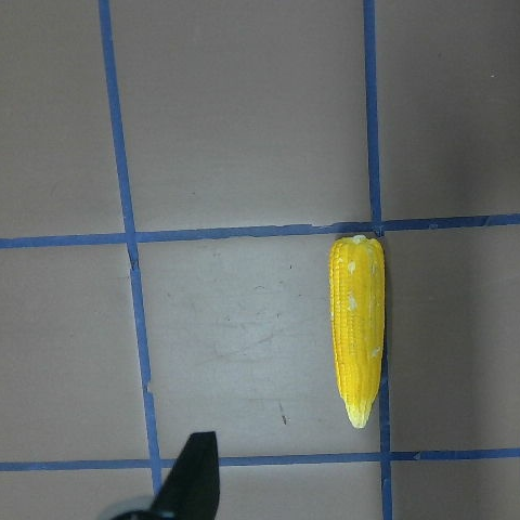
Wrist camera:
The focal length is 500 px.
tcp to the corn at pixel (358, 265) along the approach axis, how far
27.5 cm.
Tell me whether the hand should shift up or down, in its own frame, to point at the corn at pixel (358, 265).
Up.
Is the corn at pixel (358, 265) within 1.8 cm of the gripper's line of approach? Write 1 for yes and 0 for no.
0
